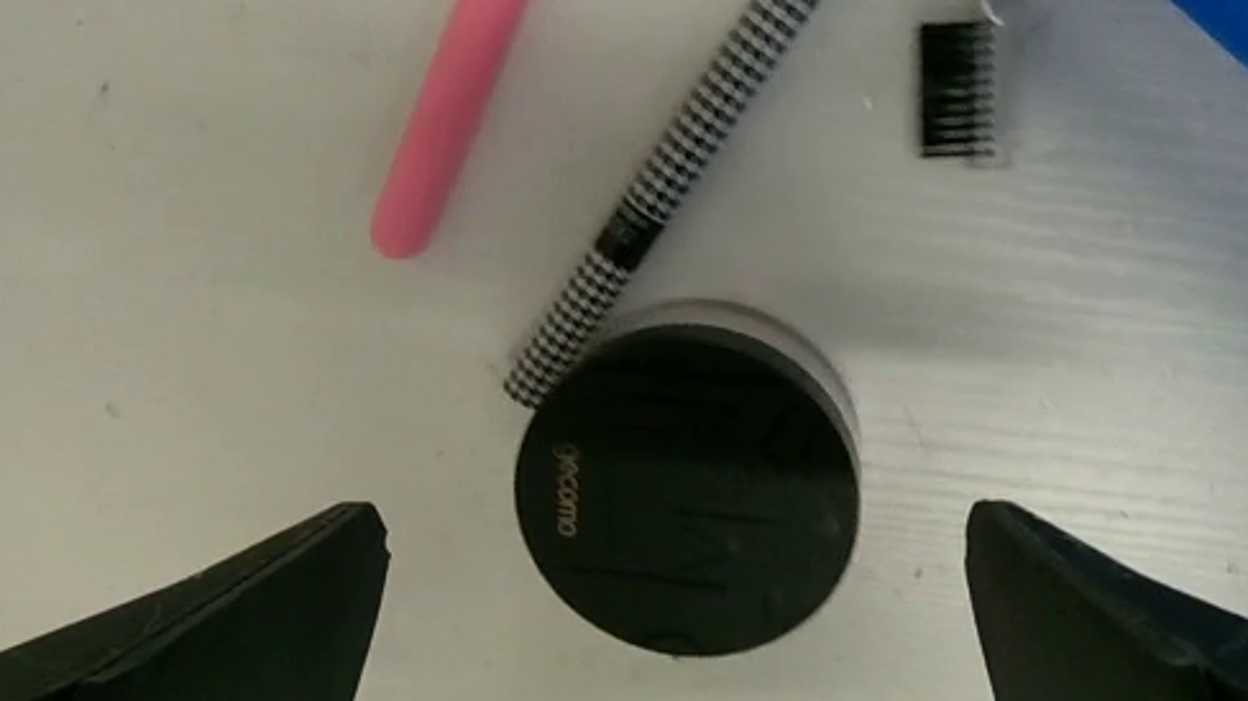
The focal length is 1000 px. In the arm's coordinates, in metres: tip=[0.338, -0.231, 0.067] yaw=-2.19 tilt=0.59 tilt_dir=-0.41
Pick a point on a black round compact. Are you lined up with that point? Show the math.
Black round compact: at (689, 461)
Going straight down, the gripper lands at: (691, 462)
Offset right in the picture ≈ 0.000 m
Offset up in the picture ≈ 0.000 m
Picture right, in the arm's axes = (cos(yaw), sin(yaw)) = (cos(-2.19), sin(-2.19)) = (-0.580, -0.814)
Picture up, in the arm's axes = (-sin(yaw), cos(yaw)) = (0.814, -0.580)
Move = offset right × picture right + offset up × picture up = 0.000 × (-0.580, -0.814) + 0.000 × (0.814, -0.580) = (0.000, 0.000) m
Goal = tip + move = (0.338, -0.231) + (0.000, 0.000) = (0.338, -0.231) m
Length of the move = √(0.000² + 0.000²) = 0.000 m
Lined up (within 0.02 m)? 0.000 < 0.02, so yes
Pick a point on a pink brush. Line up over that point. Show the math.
Pink brush: at (461, 103)
Going straight down, the gripper lands at: (691, 462)
Offset right in the picture ≈ -0.044 m
Offset up in the picture ≈ 0.060 m
Picture right, in the arm's axes = (cos(yaw), sin(yaw)) = (cos(-2.19), sin(-2.19)) = (-0.580, -0.814)
Picture up, in the arm's axes = (-sin(yaw), cos(yaw)) = (0.814, -0.580)
Move = offset right × picture right + offset up × picture up = -0.044 × (-0.580, -0.814) + 0.060 × (0.814, -0.580) = (0.074, 0.001) m
Goal = tip + move = (0.338, -0.231) + (0.074, 0.001) = (0.412, -0.230) m
Length of the move = √(0.074² + 0.001²) = 0.074 m
Lined up to begin with (within 0.02 m)? 0.074 ≥ 0.02, so no
